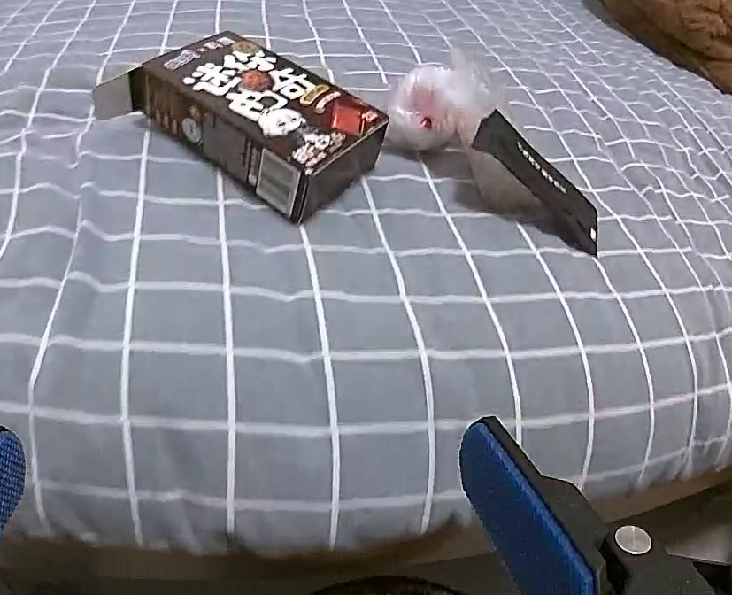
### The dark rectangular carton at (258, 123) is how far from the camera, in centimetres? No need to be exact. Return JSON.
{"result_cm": 31}

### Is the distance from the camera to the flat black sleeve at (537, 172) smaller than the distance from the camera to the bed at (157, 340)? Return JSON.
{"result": false}

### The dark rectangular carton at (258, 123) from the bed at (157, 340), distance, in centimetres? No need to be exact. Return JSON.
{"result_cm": 15}

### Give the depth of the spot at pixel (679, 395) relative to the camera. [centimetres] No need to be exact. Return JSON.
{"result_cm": 31}

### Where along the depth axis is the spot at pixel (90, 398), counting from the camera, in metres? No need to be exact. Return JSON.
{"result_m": 0.23}

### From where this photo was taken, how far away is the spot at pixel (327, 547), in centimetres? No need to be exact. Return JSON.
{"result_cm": 26}

